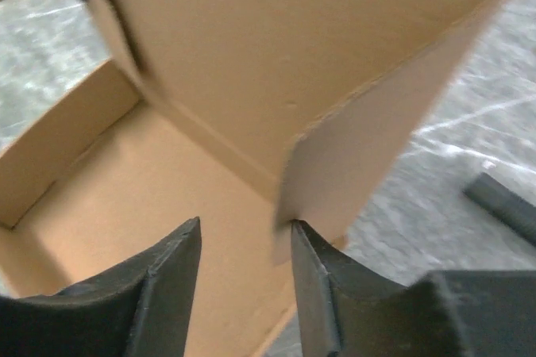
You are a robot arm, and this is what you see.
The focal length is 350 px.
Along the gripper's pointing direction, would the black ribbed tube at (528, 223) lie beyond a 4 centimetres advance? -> Yep.
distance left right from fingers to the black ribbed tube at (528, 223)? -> 21.5 centimetres to the right.
